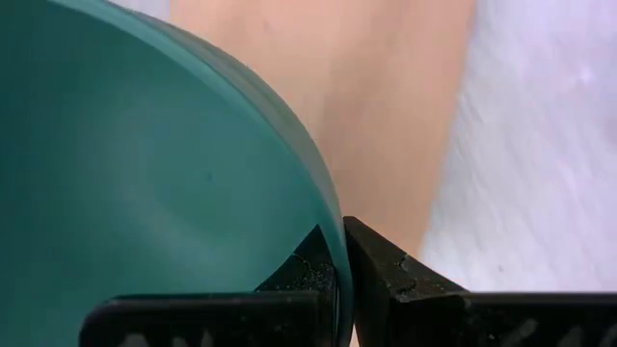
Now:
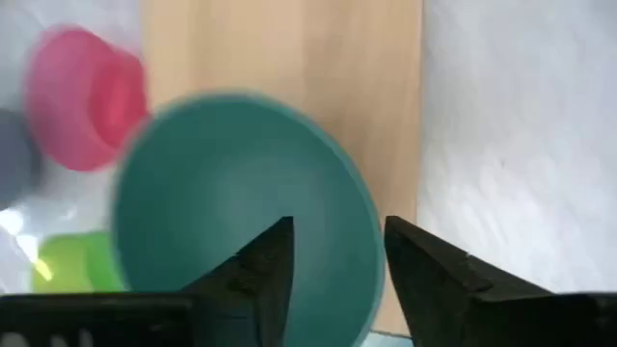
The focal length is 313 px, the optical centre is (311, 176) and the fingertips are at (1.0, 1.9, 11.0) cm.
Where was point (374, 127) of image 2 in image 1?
[379, 191]
